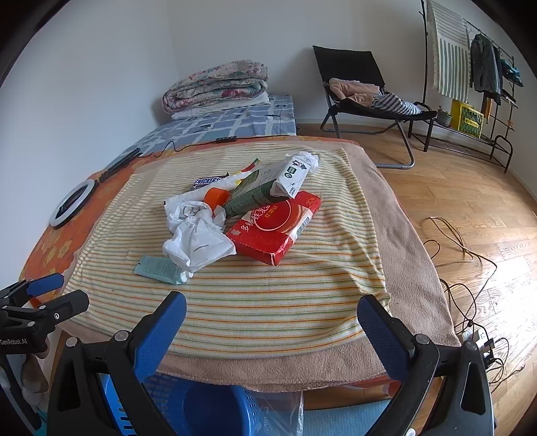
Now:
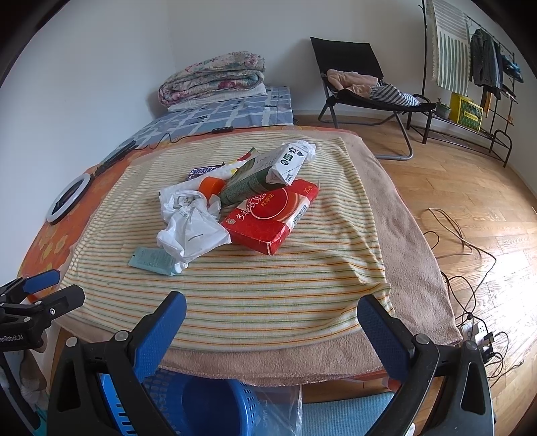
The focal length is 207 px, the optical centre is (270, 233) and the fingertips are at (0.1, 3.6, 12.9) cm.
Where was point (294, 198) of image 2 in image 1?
[297, 210]
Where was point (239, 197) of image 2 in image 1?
[243, 208]
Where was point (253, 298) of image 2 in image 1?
[257, 307]
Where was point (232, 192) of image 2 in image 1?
[236, 204]
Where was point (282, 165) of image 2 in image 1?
[286, 179]
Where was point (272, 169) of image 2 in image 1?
[276, 182]
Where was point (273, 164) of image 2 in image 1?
[277, 177]
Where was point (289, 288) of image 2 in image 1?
[292, 298]
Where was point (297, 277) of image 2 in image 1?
[300, 287]
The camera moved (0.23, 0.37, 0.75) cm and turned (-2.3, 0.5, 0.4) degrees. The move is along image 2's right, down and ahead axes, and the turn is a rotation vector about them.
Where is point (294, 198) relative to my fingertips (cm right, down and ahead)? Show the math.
Same point in image 1: (297, 210)
Lens distortion: small
Corrected for the turn = (297, 210) rotated by (2.3, -0.5, -0.4) degrees = (295, 201)
Disparity in y = 201 − 198 = 3 px, too small to triangulate
Depth by eye ≈ 26.7 cm
Right of the camera = (x − centre x) × depth / focal length = (294 − 270) × 26.7 / 207 = 3.1 cm
Down from the camera = (y − centre y) × depth / focal length = (198 − 233) × 26.7 / 207 = -4.5 cm
From the fingertips = (right, down, depth) − fingertips = (3.1, -4.5, 26.7) − (0.1, 3.6, 12.9) = (3.0, -8.1, 13.8) cm
Between the fingers? no
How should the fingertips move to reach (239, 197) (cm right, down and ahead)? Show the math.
Same point in image 1: (243, 208)
Lens distortion: small
Corrected for the turn = (243, 208) rotated by (2.3, -0.5, -0.4) degrees = (241, 200)
Disparity in y = 200 − 197 = 3 px, too small to triangulate
Depth by eye ≈ 25.9 cm
Right of the camera ≈ -4.0 cm
Down from the camera ≈ -4.6 cm
From the fingertips = (right, down, depth) − fingertips = (-4.0, -4.6, 25.9) − (0.1, 3.6, 12.9) = (-4.1, -8.2, 13.0) cm
Between the fingers? no
